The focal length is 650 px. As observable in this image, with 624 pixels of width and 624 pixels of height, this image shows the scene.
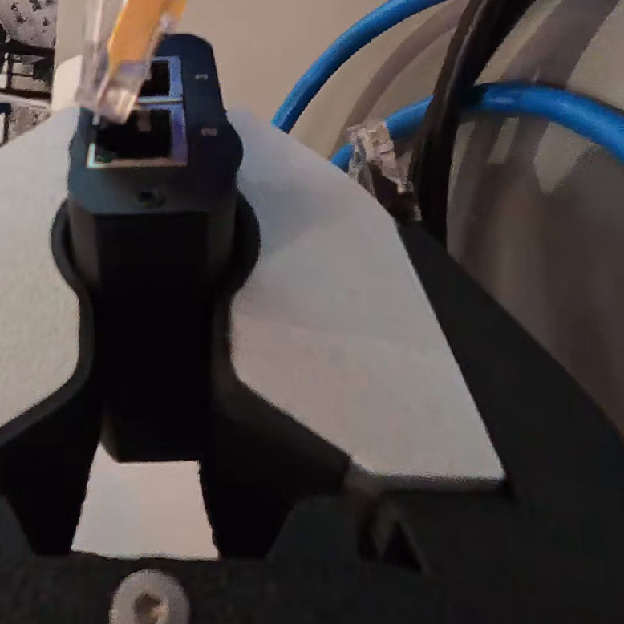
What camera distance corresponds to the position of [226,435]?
0.08 meters

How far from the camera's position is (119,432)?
100mm

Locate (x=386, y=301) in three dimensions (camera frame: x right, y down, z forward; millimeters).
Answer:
(8, -2, 88)

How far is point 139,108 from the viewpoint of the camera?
3.32 inches

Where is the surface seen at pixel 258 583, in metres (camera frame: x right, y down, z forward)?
(-0.005, 0.020, 0.057)

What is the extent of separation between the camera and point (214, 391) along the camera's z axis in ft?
0.26

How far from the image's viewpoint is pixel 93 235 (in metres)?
0.07

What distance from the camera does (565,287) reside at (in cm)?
13.5

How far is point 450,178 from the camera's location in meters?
0.15

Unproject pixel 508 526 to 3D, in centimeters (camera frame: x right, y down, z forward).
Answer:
(1.6, 1.8, 7.0)

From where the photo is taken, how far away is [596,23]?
0.403 ft

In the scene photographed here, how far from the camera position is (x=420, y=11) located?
158 mm
